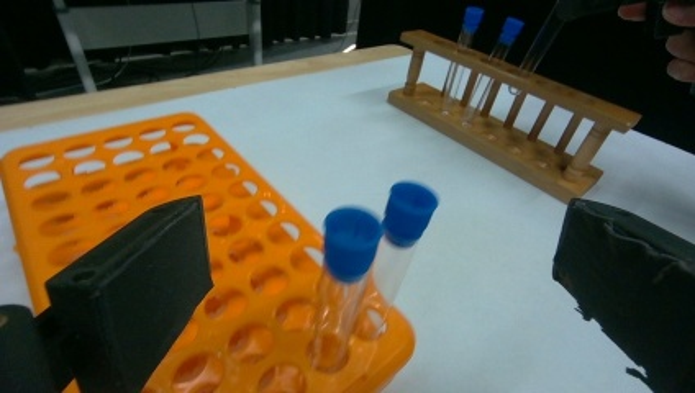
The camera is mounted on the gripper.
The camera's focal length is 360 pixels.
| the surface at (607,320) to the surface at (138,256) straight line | 92 millimeters. |
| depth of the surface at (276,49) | 2287 millimeters. |
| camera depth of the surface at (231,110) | 387 millimeters. |
